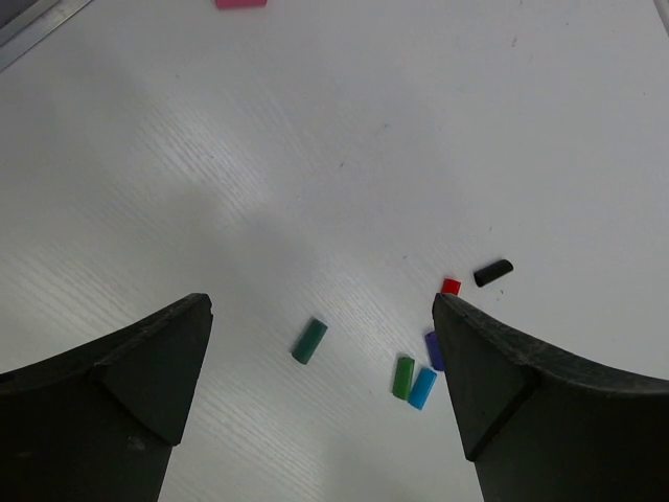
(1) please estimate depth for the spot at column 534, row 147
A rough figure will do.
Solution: 13 inches
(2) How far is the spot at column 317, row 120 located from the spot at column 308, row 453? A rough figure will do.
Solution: 9 inches
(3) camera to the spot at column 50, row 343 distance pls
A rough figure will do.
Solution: 9 inches
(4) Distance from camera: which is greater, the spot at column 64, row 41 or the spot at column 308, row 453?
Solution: the spot at column 308, row 453
